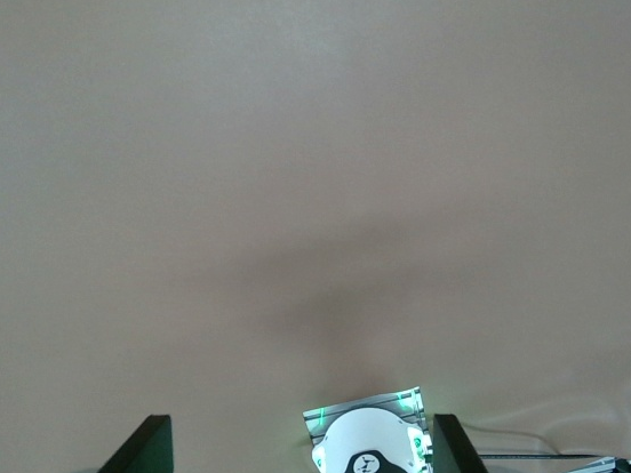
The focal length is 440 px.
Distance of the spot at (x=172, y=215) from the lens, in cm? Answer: 61.6 cm
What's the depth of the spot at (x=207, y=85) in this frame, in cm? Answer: 56.7 cm
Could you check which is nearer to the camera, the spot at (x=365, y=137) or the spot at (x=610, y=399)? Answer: the spot at (x=365, y=137)
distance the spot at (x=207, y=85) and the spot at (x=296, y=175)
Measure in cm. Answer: 15.8 cm
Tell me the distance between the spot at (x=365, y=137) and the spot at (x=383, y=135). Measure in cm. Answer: 2.4 cm
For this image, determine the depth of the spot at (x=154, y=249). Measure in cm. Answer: 63.0 cm
